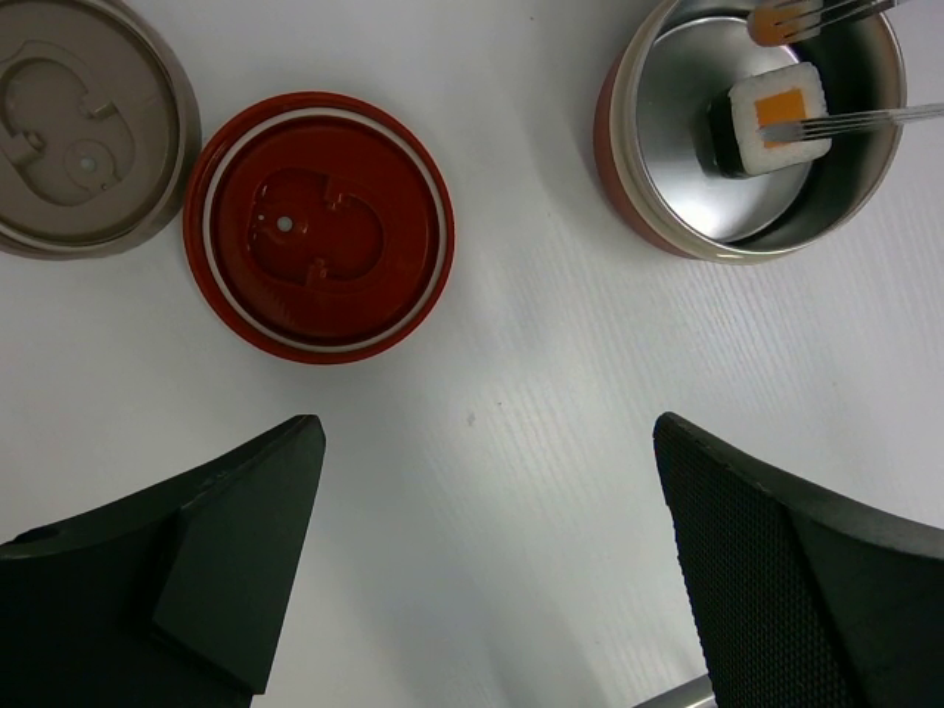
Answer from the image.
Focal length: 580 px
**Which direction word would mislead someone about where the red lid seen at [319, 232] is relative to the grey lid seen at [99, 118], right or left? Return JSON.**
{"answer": "left"}

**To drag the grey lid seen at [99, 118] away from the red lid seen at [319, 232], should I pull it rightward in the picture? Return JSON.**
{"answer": "no"}

